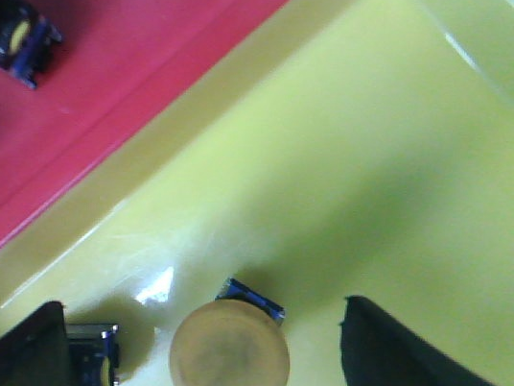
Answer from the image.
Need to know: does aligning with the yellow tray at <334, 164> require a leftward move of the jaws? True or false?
False
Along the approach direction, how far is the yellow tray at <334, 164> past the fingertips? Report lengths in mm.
122 mm
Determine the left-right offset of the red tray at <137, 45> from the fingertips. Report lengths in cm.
Left: 3.7 cm
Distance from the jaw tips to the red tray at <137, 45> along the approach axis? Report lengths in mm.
151 mm
